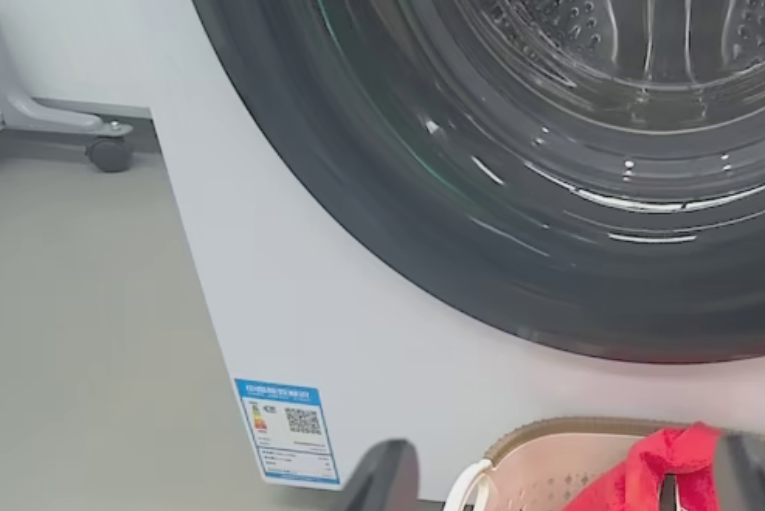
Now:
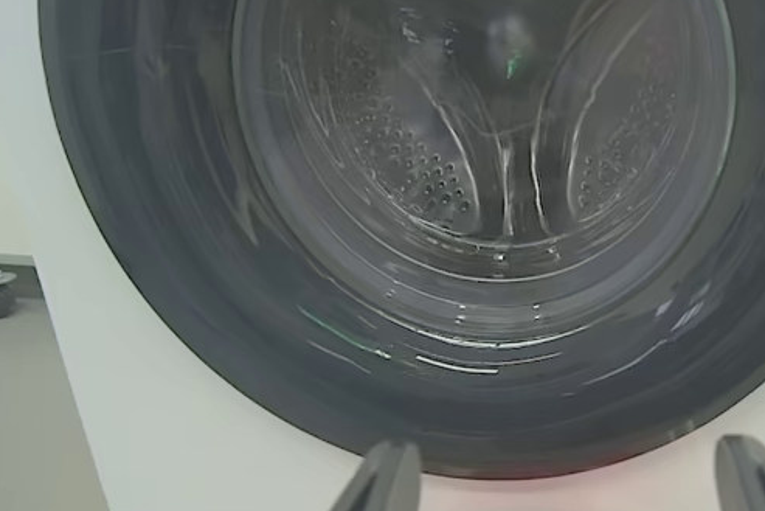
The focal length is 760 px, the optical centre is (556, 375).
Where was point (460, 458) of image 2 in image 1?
[592, 335]
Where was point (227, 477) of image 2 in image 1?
[344, 340]
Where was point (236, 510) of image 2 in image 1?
[357, 376]
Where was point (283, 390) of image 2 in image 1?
[408, 246]
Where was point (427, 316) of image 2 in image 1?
[572, 167]
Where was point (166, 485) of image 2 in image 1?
[282, 345]
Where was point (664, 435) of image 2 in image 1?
out of view
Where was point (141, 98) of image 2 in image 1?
out of view
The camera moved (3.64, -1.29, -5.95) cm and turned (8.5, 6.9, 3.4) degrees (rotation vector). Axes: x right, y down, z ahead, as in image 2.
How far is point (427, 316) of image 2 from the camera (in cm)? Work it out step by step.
In image 1: (572, 167)
Lens distortion: small
With the camera's turn undone = (572, 167) rotated by (-8.5, -6.9, -3.4) degrees = (472, 286)
Disparity in x = 472 - 427 = 45 px
Pixels from centre = 472 - 556 = -84 px
Depth = (focal length * move right - pixels from centre * move ahead) / disparity = (760 * 3.64 - (-84) * (-5.95)) / 45 = (2766.4 - 499.8) / 45 = 2266.6 / 45 = 50.4 cm
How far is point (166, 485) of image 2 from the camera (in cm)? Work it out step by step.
In image 1: (282, 345)
Lens distortion: small
With the camera's turn undone = (282, 345) rotated by (-8.5, -6.9, -3.4) degrees = (173, 480)
Disparity in x = 173 - 166 = 7 px, too small to triangulate
Estimated depth ~ 54.0 cm
